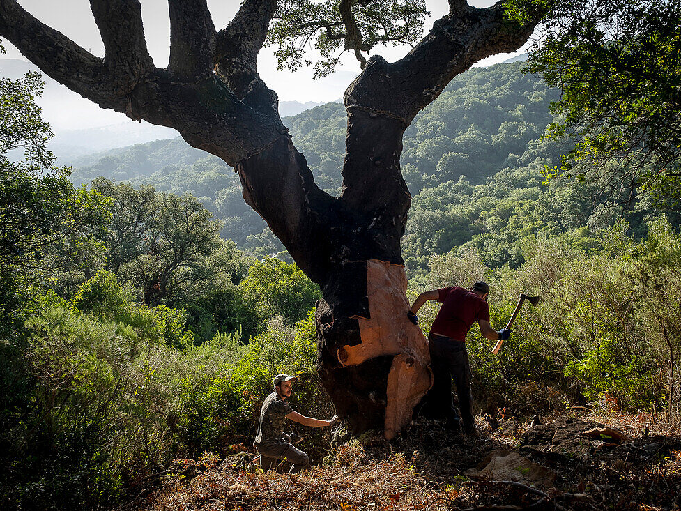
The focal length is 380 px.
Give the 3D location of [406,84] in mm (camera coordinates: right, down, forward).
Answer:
(894, -2291, 5067)

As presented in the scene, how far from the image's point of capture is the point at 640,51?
391cm

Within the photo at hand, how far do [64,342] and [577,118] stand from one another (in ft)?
31.9

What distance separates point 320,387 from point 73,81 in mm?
5321

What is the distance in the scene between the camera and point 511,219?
51.7 m

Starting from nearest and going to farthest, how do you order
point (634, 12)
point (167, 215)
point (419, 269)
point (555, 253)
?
point (634, 12) < point (555, 253) < point (167, 215) < point (419, 269)

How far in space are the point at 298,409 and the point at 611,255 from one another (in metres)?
21.4

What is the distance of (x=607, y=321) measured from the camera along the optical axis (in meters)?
5.86

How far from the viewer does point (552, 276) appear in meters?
13.6

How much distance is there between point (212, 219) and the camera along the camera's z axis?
26.7 metres

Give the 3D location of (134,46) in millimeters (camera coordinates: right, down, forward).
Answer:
(-2281, -2319, 4307)

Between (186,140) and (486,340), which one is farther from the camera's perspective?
(486,340)

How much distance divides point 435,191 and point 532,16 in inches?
2747

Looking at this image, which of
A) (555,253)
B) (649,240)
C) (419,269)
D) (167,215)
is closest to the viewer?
(649,240)

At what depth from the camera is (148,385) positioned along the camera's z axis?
760cm

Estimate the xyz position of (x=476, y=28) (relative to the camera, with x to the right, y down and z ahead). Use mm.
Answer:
(1826, -3043, 5023)

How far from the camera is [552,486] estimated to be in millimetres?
2719

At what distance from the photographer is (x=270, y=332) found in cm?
785

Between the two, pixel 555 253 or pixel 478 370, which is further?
pixel 555 253

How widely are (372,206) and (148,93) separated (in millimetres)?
2951

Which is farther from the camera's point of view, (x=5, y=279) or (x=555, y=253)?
(x=555, y=253)

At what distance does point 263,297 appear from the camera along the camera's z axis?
25.4 meters

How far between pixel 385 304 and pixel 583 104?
3.21 m
